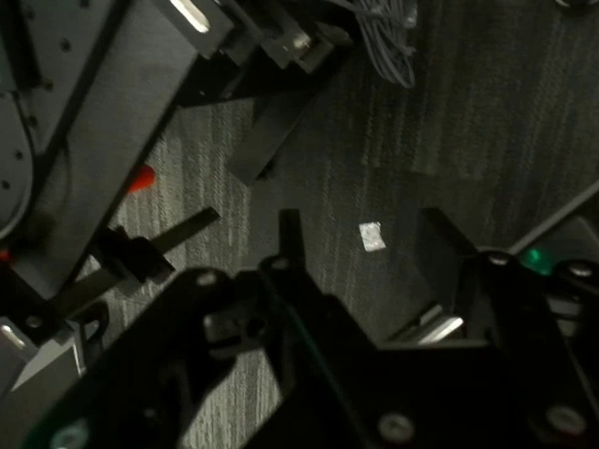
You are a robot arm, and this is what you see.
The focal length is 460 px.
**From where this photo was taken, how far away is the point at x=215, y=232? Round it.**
approx. 1.26 meters

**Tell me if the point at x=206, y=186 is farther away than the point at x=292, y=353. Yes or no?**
yes

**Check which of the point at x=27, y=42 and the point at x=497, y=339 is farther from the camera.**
the point at x=27, y=42

